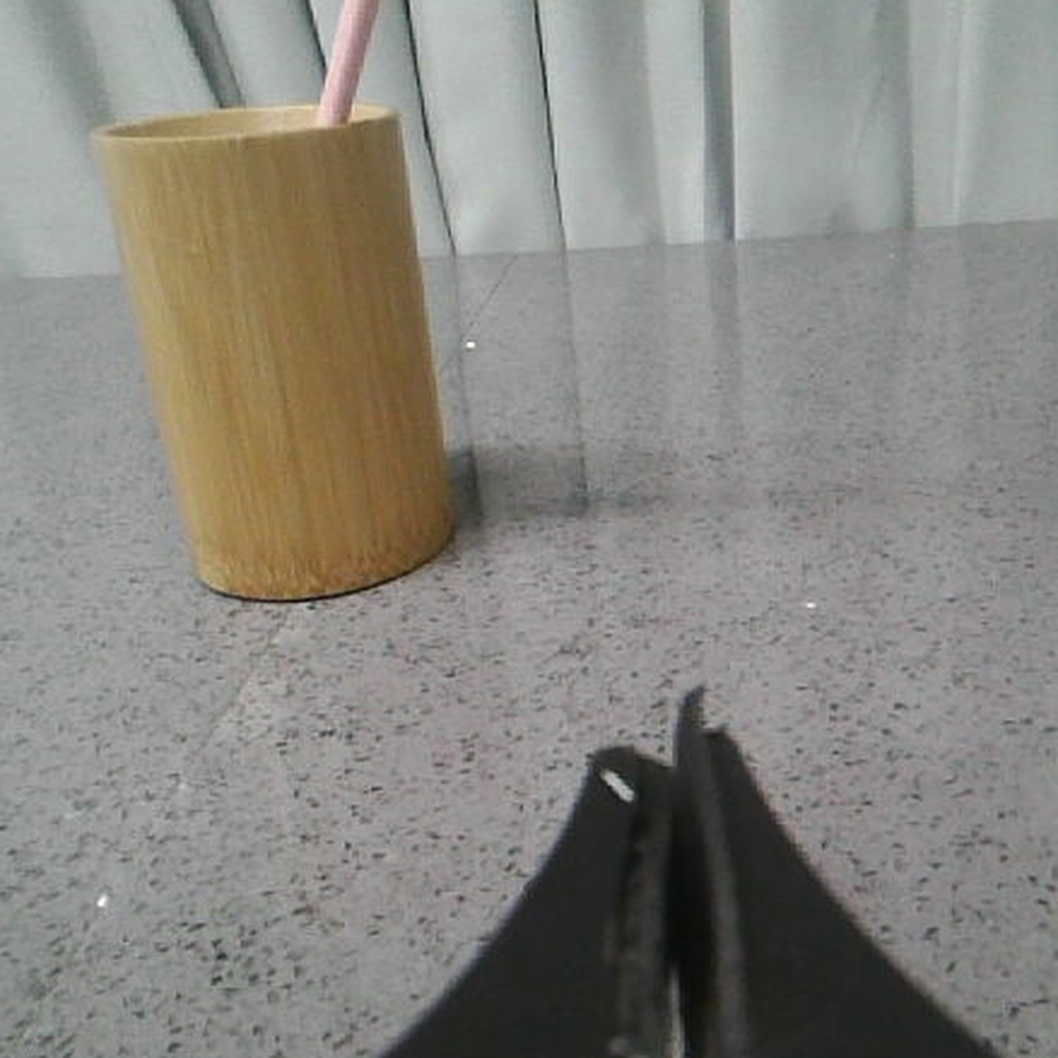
Measured end to end, the bamboo cylinder seen at x=263, y=222 is approximately 151mm.
The real-world distance between the pale pink chopstick seen at x=355, y=15 and the bamboo cylinder seen at x=263, y=222 is approximately 56mm.
Seen from the camera, the pale pink chopstick seen at x=355, y=15 lies at a depth of 293mm.
A gripper closing on the bamboo cylinder seen at x=263, y=222 needs an opening of about 76mm.
